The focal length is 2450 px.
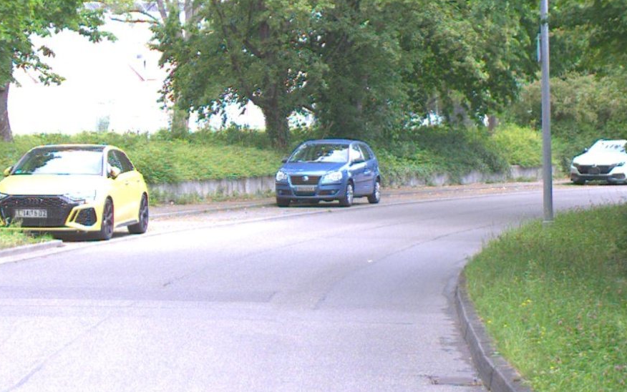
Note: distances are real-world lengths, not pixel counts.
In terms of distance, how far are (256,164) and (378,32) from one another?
6.55m

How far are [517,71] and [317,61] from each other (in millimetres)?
15764

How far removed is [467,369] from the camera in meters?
17.5

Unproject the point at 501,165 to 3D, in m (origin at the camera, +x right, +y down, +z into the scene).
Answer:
(5.54, -0.89, 72.90)

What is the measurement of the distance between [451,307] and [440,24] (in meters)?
38.8

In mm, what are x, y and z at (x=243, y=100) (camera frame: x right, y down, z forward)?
(-2079, -2820, 73080)

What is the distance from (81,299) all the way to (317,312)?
2.53m

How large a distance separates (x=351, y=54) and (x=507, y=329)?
45.3m

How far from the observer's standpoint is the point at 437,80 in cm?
7604

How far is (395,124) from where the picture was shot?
215 feet

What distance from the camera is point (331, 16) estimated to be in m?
60.1

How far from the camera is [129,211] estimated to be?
119 feet

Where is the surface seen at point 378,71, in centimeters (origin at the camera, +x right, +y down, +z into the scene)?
(174, -330, 6552)

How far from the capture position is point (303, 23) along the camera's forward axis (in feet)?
193

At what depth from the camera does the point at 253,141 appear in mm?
68652

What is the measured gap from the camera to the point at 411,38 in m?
61.5

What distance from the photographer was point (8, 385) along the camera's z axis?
1567 cm
